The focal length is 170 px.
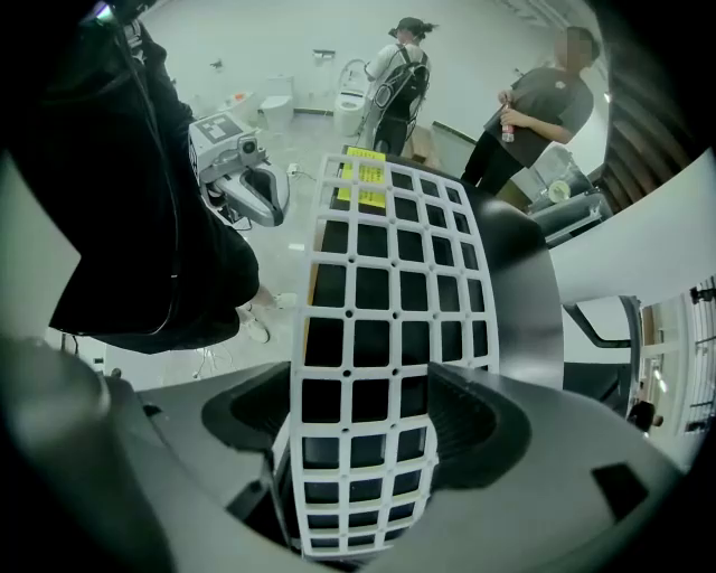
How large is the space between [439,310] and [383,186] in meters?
0.11

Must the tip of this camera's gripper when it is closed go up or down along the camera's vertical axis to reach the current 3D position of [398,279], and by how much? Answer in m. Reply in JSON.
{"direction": "up", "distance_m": 0.055}

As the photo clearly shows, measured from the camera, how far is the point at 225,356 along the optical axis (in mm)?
1056

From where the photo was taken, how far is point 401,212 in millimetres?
137

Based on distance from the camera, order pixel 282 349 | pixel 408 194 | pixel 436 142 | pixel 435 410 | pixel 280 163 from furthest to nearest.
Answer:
1. pixel 436 142
2. pixel 280 163
3. pixel 282 349
4. pixel 408 194
5. pixel 435 410

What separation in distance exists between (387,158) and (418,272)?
14.1 centimetres

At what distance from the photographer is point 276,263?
126.5cm

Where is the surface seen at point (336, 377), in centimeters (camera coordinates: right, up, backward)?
(-1.2, -5.3, -8.7)

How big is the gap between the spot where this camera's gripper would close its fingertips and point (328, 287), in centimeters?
5.1

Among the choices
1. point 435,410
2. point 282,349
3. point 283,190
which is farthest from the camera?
point 282,349

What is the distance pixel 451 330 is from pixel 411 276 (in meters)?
0.05

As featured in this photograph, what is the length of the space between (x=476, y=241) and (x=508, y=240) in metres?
0.08

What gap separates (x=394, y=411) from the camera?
0.287 ft

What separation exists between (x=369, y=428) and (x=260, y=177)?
29.1cm

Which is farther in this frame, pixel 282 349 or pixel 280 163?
pixel 280 163

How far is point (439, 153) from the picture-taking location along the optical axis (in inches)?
70.06

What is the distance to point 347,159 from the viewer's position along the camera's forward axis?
137 millimetres

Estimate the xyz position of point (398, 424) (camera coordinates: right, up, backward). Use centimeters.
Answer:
(2.6, -8.9, -8.6)

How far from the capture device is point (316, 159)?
5.015 ft

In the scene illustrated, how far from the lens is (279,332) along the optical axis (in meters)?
1.17

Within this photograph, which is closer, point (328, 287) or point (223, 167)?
point (328, 287)

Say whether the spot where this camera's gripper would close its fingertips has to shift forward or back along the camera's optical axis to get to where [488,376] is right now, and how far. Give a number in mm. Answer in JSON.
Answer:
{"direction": "back", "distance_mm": 55}

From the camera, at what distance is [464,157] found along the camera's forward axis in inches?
74.14

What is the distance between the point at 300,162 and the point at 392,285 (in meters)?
1.96

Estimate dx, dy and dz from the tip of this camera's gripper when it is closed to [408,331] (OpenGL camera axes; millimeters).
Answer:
(42, 19, -4)

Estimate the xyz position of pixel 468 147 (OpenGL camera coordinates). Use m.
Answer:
(1.791, 2.195, -2.010)

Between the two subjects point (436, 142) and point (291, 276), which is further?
point (436, 142)
